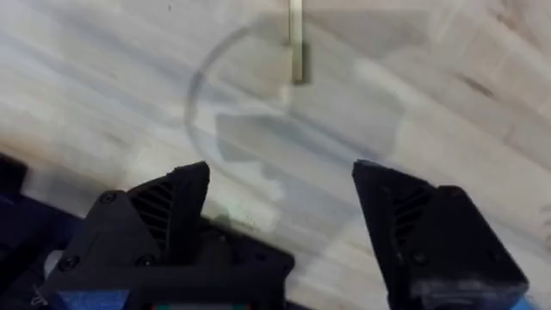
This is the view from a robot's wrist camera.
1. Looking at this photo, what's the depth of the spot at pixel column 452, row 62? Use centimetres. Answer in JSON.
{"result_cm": 32.1}
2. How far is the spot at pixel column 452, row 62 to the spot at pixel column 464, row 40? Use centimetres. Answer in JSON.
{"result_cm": 2.2}
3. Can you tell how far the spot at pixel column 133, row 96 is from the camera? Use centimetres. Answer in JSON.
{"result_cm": 31.9}
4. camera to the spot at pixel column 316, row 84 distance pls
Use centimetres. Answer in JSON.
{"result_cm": 32.3}
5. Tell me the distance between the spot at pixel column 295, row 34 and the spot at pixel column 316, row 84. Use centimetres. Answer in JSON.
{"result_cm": 5.4}
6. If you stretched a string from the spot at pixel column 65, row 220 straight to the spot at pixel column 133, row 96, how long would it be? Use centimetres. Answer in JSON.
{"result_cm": 17.6}
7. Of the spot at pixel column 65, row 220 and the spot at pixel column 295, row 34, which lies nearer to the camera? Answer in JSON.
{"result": "spot at pixel column 295, row 34"}
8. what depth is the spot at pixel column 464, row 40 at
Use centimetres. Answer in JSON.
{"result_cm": 31.3}
